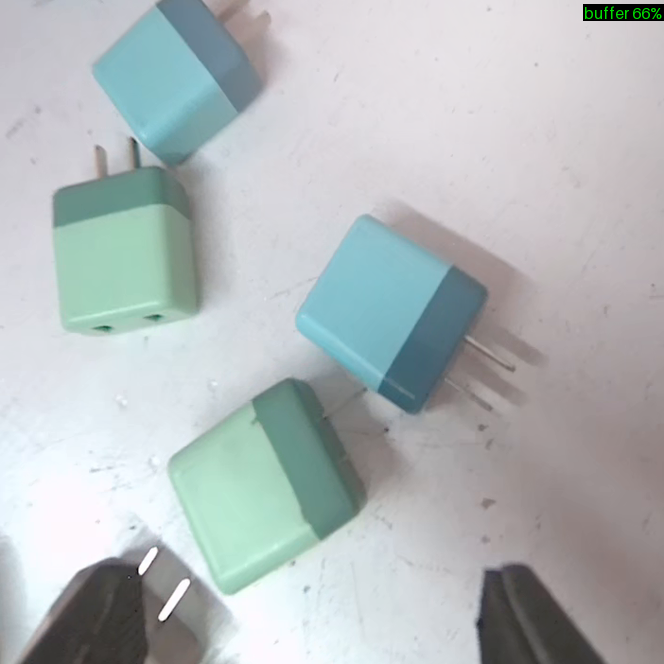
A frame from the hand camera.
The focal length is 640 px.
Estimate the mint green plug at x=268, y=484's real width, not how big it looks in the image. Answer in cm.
4.7
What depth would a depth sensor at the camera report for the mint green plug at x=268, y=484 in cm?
17.6
